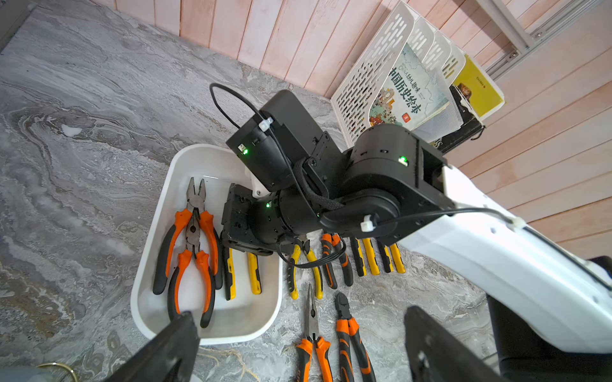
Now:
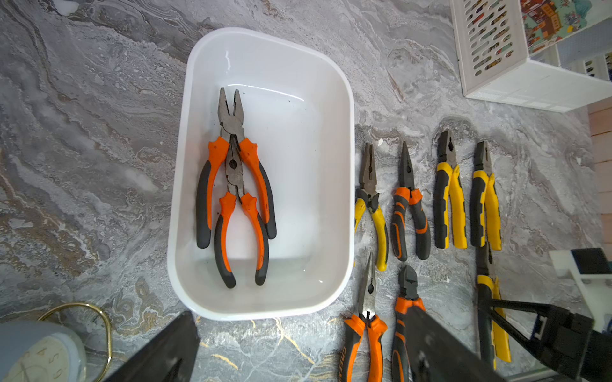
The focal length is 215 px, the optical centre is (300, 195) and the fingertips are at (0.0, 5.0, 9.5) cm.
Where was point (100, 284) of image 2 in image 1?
[72, 342]
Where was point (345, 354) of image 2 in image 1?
[300, 376]
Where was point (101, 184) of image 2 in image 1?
[84, 253]
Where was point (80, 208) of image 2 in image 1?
[62, 275]
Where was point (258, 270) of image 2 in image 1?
[204, 313]
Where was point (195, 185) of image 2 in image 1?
[160, 243]
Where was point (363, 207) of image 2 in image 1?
[299, 251]
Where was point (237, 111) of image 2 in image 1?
[201, 192]
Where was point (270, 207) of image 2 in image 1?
[219, 262]
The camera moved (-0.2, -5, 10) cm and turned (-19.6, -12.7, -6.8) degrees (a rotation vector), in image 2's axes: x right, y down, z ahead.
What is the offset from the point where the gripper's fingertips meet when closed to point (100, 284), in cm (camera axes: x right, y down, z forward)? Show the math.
Match in image 1: (72, 342)
Lens distortion: small
With the camera's turn undone = (72, 342) rotated by (19.6, 12.7, 6.8) degrees = (166, 220)
Shift in x = 166 − 100 = 66 px
Pixels from centre = 166 − 300 = -134 px
Depth = (focal length × move right − pixels from centre × move ahead) ÷ shift = (215 × (-0.2) − (-134) × 10) ÷ 66 = (-43 − (-1340)) ÷ 66 = 1297 ÷ 66 = 19.7 cm
Right of the camera ≈ -18.5 cm
Down from the camera ≈ 7.7 cm
From the fingertips = (right, down, depth) − fingertips = (-18.5, 7.7, 19.7) − (0.0, 5.0, 9.5) = (-18.5, 2.7, 10.2) cm
Between the fingers? no
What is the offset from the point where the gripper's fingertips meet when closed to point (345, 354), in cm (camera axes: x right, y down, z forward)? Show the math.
Match in image 1: (300, 376)
Lens distortion: small
With the camera's turn undone = (300, 376) rotated by (19.6, 12.7, 6.8) degrees = (330, 278)
Shift in y = 278 − 354 = -76 px
Pixels from centre = 278 − 195 = 83 px
Depth = (focal length × move down − pixels from centre × move ahead) ÷ shift = (215 × (-5) − 83 × 10) ÷ (-76) = (-1075 − 830) ÷ (-76) = -1905 ÷ (-76) = 25.1 cm
Right of the camera ≈ 5.2 cm
Down from the camera ≈ 17.4 cm
From the fingertips = (right, down, depth) − fingertips = (5.2, 17.4, 25.1) − (0.0, 5.0, 9.5) = (5.2, 12.4, 15.6) cm
Between the fingers? no
